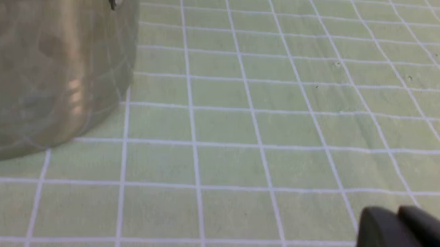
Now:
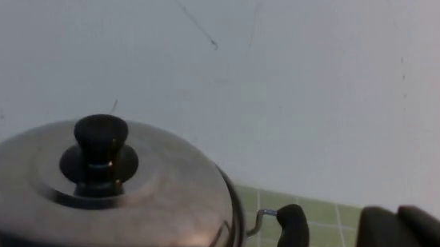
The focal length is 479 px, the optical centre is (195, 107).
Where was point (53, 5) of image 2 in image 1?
out of view
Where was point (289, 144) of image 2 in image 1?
out of view
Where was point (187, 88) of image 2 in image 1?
out of view
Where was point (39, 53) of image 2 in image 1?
out of view
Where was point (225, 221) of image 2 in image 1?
out of view
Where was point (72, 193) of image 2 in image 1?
out of view
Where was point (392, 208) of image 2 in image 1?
out of view
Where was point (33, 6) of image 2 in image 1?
out of view
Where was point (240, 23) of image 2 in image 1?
out of view
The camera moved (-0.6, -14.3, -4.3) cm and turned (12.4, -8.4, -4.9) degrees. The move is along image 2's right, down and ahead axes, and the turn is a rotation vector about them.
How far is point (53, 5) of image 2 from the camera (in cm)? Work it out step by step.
In image 1: out of view, so can't triangulate
Estimated depth ≈ 52.4 cm
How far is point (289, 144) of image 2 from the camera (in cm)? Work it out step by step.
In image 1: out of view, so can't triangulate
Estimated depth ≈ 58.1 cm
